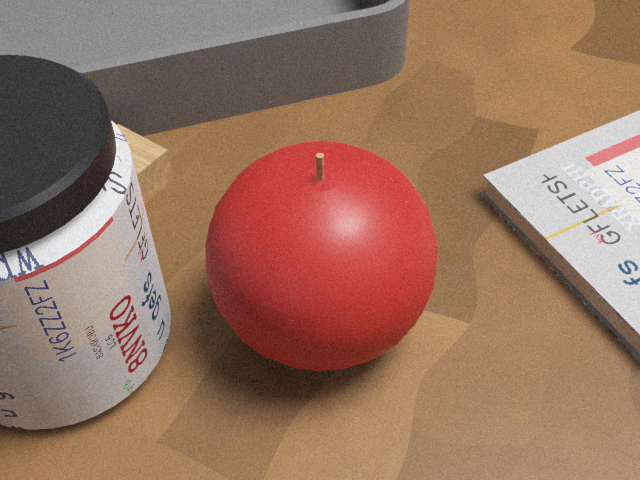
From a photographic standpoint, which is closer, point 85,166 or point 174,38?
point 85,166

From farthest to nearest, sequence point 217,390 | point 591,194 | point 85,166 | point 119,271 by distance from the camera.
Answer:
point 591,194, point 217,390, point 119,271, point 85,166

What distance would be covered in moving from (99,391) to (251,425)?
0.177 feet

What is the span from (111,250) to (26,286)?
27mm

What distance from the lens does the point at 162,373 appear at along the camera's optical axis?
0.297 metres

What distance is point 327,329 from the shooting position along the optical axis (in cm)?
25.1

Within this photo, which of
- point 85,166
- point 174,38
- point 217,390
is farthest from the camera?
point 174,38

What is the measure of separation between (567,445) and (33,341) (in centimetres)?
18.0

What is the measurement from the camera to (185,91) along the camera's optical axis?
375mm

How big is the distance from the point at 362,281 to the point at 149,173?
0.141m

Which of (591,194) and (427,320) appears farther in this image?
(591,194)

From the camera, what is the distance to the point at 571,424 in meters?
0.281

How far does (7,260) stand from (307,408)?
0.120 m

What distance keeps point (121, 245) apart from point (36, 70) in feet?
0.199

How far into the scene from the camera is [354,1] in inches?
17.98

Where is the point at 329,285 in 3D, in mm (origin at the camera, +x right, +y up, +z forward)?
(3, -14, 245)

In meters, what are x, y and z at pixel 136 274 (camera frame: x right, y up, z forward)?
(-0.060, -0.011, 0.258)

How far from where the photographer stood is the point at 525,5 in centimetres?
45.8

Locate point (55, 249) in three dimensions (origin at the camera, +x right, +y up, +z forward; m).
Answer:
(-0.074, -0.003, 0.222)

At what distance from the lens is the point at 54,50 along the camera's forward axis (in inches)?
16.86

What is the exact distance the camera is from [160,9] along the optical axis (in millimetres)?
454

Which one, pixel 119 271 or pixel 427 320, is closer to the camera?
pixel 119 271

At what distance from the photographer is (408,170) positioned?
1.207 feet
